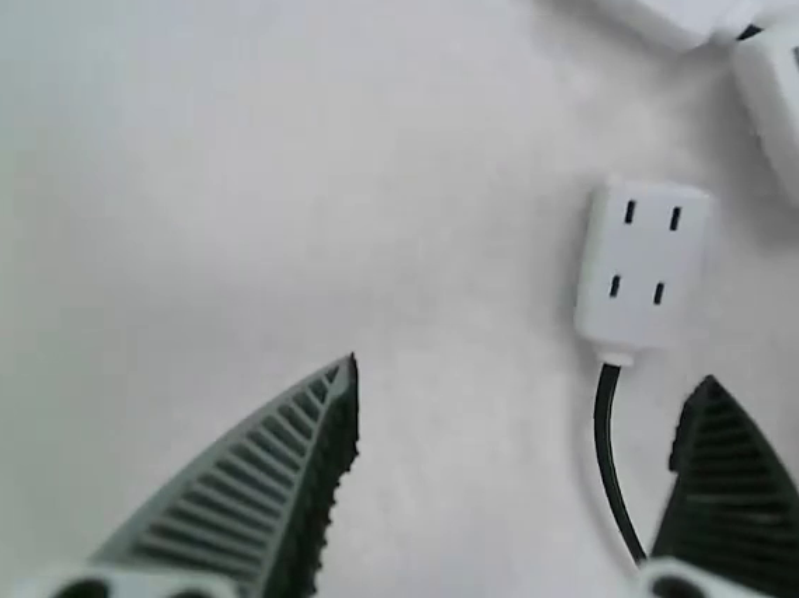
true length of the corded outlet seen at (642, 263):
5 centimeters
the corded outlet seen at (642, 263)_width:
3 centimeters
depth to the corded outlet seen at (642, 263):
17 centimeters
